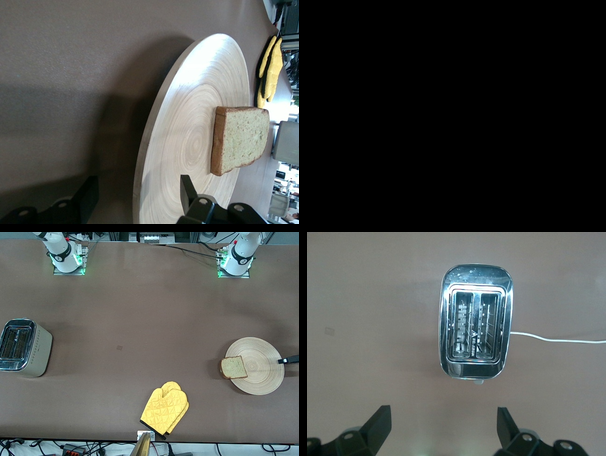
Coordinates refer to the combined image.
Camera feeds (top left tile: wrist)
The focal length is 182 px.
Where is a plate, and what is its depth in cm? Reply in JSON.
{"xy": [187, 116], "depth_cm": 23.0}
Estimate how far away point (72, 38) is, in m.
0.12
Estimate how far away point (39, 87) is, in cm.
11.2
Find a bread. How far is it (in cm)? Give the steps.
Location: (241, 137)
Edges: (237, 167), (243, 106)
Size in pixels = √((243 − 237)² + (167 − 106)²) = 61 px
Physical size ≈ 11.0 cm
Distance = focal length × physical size / size in pixels = 182 × 11.0 / 61 = 32.8 cm
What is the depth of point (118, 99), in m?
0.16
